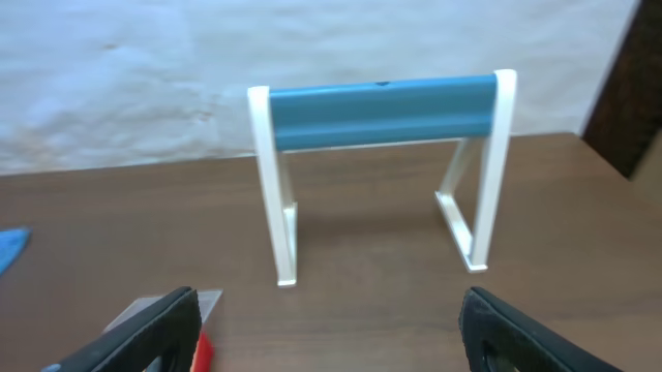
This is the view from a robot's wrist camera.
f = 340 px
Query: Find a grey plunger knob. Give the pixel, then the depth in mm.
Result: Can't see any grey plunger knob
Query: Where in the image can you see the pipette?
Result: Not in the image
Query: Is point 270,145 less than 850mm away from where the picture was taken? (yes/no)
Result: Yes
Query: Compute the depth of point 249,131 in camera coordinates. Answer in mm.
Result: About 710mm
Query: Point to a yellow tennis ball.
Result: Not visible
